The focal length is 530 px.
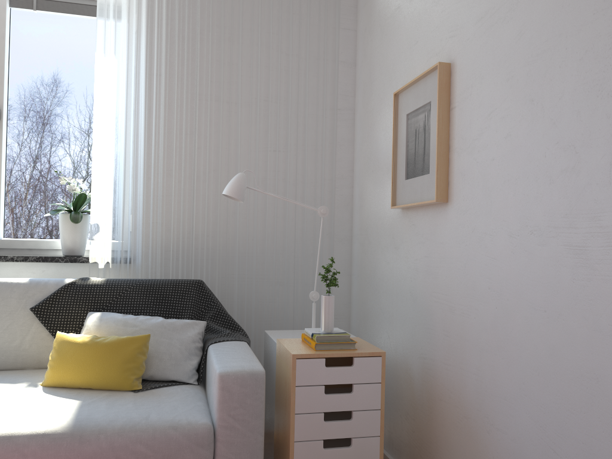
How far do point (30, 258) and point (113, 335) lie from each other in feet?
2.56

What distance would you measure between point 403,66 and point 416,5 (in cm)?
26

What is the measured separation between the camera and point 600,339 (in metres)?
1.25

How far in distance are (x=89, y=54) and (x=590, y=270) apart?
9.09 ft

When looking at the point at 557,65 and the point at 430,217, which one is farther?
the point at 430,217

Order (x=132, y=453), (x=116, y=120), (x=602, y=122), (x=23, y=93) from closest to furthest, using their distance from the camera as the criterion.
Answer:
(x=602, y=122)
(x=132, y=453)
(x=116, y=120)
(x=23, y=93)

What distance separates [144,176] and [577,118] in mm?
2067

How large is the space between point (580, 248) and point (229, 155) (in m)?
1.91

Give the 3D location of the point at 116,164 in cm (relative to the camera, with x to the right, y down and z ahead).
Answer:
(-96, -37, 268)

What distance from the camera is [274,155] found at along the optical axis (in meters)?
2.87

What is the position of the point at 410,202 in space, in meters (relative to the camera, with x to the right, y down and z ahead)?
(0.43, -0.15, 2.20)

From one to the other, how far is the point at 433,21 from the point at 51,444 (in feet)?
6.74

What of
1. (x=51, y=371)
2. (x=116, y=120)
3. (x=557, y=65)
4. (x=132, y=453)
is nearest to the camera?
(x=557, y=65)

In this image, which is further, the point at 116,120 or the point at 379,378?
the point at 116,120

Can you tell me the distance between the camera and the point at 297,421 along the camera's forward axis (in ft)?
6.07

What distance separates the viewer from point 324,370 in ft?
6.15

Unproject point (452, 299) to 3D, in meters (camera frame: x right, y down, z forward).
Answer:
(0.53, 0.22, 1.93)

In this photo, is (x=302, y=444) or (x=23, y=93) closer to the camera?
(x=302, y=444)

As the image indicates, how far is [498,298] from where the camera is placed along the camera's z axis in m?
1.66

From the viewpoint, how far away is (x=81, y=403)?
6.00ft

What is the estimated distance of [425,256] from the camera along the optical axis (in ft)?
7.07

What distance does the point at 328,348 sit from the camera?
1928 mm

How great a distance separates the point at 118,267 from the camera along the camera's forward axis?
2.69 meters
